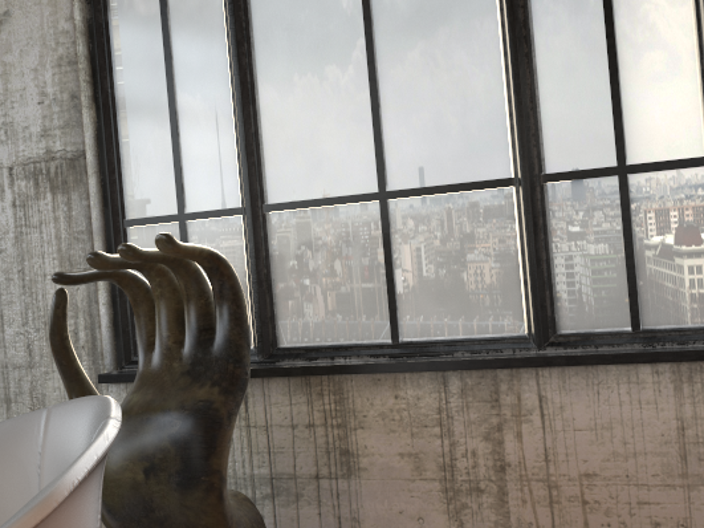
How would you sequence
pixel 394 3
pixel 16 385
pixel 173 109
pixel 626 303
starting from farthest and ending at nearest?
pixel 16 385 → pixel 173 109 → pixel 394 3 → pixel 626 303

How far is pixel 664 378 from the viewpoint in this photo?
12.3ft

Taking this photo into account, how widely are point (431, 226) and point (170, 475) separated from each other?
1253mm

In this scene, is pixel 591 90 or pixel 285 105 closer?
pixel 591 90

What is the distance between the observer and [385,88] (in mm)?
4271

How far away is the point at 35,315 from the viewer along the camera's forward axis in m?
4.93

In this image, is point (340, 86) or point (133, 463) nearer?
point (133, 463)

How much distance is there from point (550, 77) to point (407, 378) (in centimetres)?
116

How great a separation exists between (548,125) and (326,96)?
0.87 meters

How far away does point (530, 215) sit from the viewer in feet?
13.1

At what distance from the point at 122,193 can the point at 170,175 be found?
9.6 inches

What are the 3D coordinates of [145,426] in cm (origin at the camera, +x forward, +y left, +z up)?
(395, 69, -54)

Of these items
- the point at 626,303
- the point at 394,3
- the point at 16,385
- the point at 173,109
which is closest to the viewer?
the point at 626,303

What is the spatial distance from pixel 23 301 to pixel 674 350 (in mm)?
2707

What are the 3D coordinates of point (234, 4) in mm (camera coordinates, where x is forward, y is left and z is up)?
(4499, 450, 992)

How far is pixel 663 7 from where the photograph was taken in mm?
3800

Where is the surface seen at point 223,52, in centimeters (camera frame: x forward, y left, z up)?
(458, 50, 82)

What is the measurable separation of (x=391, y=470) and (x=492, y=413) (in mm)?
448

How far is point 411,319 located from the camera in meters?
4.27

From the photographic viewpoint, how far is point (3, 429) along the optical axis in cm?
356

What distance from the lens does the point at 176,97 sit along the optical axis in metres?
4.68

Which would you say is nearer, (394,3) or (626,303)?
(626,303)

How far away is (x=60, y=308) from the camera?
406 cm
